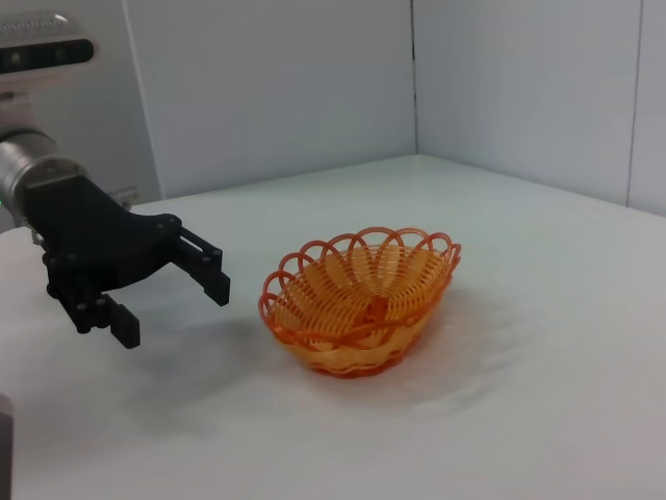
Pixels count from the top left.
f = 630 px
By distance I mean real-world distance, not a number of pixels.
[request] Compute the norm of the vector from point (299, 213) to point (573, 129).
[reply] Approx. 32 cm
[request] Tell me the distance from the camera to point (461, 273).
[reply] Approx. 51 cm
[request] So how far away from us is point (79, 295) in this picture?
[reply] Approx. 38 cm
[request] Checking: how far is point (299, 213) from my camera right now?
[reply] Approx. 73 cm
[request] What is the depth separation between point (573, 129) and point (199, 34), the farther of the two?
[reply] Approx. 11 cm
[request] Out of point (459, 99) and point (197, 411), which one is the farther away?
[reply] Point (459, 99)
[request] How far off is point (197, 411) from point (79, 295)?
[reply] Approx. 10 cm
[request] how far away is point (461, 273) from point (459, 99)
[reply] Approx. 43 cm
